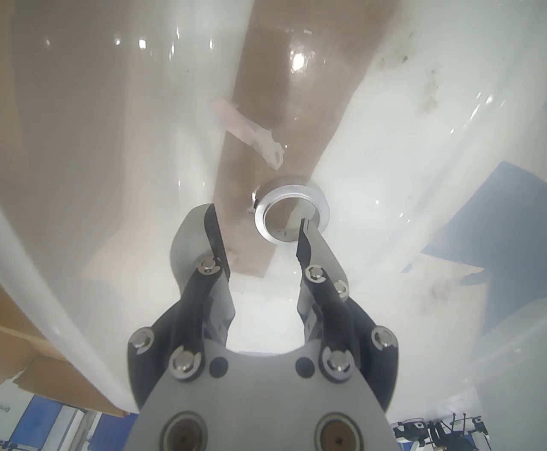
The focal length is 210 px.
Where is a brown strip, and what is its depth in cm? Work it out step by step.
Position in the image: (302, 105)
Edges: (233, 95), (329, 141)
Size in the image = sqrt((329 - 233)^2 + (141 - 95)^2) = 106 px
True size ≈ 6.0 cm
Distance from the camera = focal length * true size / size in the image = 210 * 6.0 / 106 = 11.9 cm
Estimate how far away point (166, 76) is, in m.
0.103
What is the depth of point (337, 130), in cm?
11.6
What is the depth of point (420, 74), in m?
0.098
